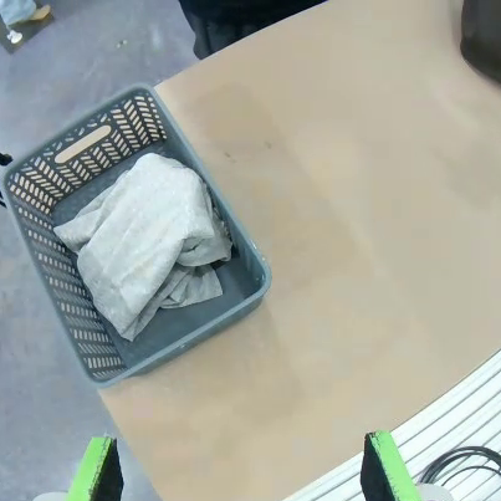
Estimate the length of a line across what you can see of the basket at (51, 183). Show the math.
True size ≈ 22.1 cm
Edges: (46, 286), (214, 186)
Apparent size = √((214 - 46)² + (286 - 186)²) = 196 px
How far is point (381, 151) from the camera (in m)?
0.584
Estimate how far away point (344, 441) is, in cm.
53.2
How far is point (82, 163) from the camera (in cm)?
57.1
